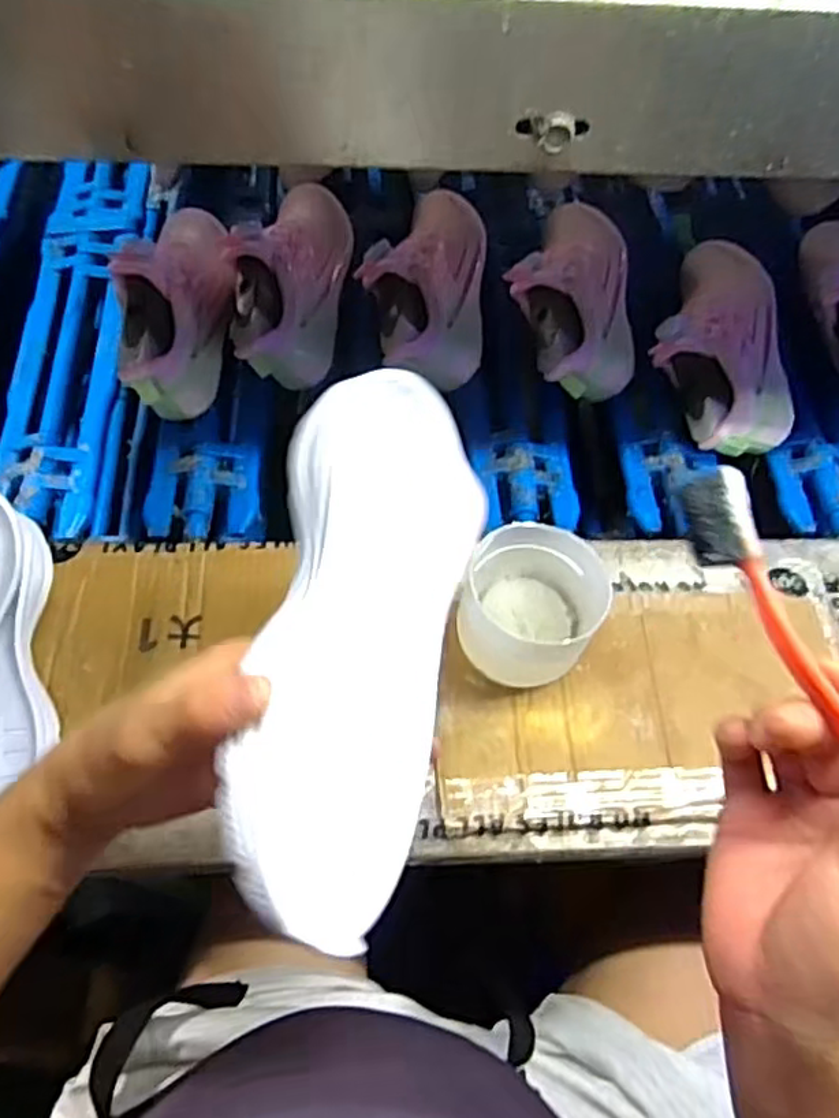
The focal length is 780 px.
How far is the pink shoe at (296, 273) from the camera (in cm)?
72.9
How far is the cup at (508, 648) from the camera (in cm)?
54.1
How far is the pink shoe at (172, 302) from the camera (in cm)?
70.8
